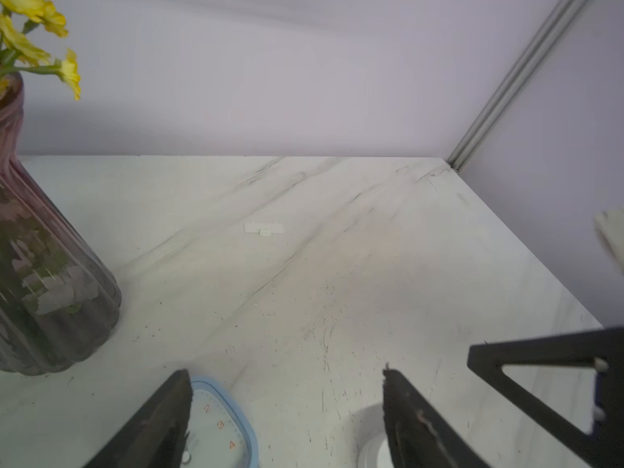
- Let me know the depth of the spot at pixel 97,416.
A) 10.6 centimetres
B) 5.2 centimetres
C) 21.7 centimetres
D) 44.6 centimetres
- C) 21.7 centimetres
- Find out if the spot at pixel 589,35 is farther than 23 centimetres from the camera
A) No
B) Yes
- B) Yes
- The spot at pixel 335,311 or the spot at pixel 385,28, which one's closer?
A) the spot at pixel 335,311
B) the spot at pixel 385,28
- A) the spot at pixel 335,311
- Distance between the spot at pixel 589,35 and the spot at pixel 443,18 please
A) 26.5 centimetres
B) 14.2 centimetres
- A) 26.5 centimetres
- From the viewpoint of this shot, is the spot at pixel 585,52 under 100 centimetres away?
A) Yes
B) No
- A) Yes
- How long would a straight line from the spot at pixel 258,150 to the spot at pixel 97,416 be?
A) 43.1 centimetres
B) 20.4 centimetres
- A) 43.1 centimetres
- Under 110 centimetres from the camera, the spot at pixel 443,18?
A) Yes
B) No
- A) Yes
